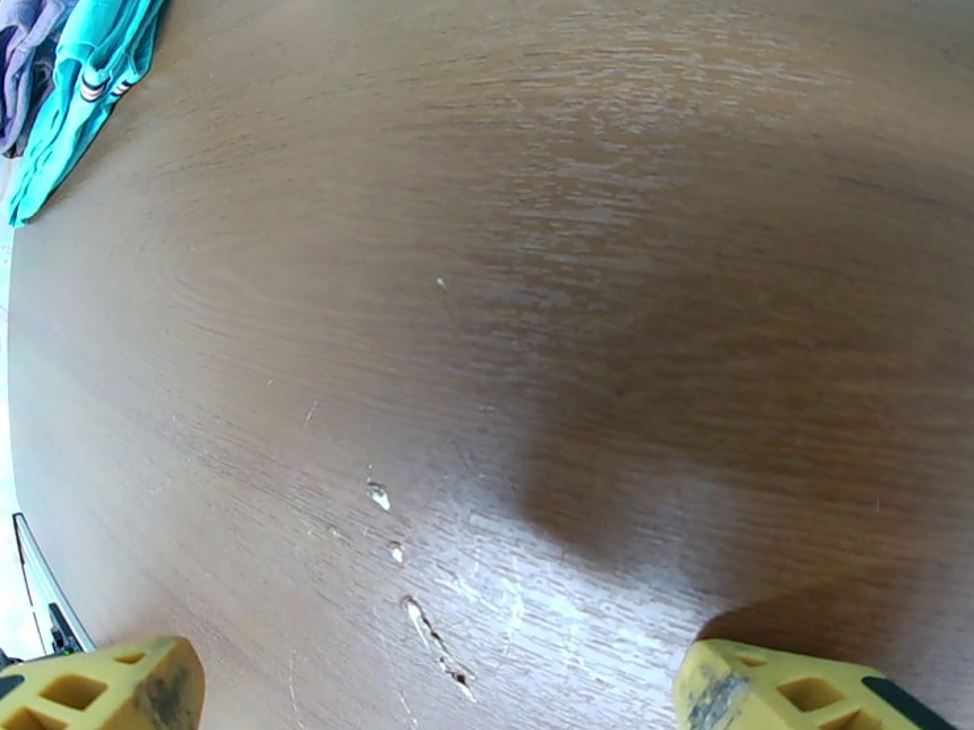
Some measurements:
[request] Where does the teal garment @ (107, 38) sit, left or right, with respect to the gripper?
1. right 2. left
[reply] 2. left
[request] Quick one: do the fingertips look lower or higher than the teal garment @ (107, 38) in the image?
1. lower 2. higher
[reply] 1. lower
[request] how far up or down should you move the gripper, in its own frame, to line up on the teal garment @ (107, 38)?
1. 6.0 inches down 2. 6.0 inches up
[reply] 2. 6.0 inches up
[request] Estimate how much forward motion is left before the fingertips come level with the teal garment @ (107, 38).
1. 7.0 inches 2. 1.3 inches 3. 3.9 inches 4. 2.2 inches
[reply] 1. 7.0 inches
